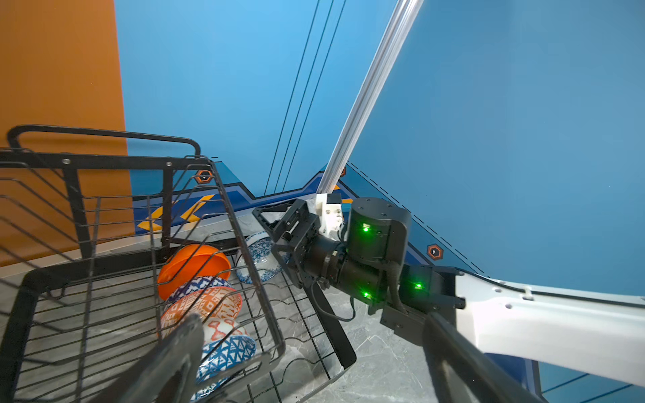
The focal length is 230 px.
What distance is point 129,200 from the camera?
17.46 inches

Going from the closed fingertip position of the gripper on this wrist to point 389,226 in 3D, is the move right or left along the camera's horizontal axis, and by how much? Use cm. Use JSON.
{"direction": "right", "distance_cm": 8.1}

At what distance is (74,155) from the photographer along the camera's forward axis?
249 millimetres

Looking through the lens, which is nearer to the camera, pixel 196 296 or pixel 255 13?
pixel 196 296

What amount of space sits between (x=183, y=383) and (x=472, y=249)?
68.5 cm

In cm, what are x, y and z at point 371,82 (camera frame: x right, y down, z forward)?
(17.0, -32.2, 67.3)

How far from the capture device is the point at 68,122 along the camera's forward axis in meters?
0.322

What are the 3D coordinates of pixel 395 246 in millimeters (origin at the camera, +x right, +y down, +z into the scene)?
(88, 50, 247)

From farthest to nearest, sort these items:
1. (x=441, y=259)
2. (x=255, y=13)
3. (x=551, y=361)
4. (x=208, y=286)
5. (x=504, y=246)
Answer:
(x=441, y=259) > (x=504, y=246) > (x=255, y=13) > (x=208, y=286) > (x=551, y=361)

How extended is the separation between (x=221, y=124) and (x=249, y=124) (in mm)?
66

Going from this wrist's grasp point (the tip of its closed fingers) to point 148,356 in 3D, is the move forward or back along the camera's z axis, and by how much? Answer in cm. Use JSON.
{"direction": "back", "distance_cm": 2.6}

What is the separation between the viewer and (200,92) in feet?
1.352

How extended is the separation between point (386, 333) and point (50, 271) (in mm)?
604

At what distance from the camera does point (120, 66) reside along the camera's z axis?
32.3 centimetres

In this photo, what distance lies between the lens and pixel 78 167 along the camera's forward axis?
25.7cm

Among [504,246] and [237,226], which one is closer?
[237,226]

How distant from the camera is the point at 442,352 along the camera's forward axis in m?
0.084

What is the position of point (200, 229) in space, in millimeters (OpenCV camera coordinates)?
(-274, 72, 542)

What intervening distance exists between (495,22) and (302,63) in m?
0.427

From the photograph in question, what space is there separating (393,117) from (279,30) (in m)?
0.394

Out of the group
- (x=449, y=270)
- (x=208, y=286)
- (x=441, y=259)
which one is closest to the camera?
(x=449, y=270)

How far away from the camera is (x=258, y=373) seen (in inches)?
6.50

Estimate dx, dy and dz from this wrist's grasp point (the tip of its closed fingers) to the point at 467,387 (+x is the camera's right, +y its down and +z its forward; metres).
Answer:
(0.051, 0.008, -0.020)

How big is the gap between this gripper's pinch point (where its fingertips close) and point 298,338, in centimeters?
39.6

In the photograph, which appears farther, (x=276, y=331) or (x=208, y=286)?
(x=208, y=286)

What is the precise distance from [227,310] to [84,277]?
0.235 m

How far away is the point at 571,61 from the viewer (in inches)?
16.70
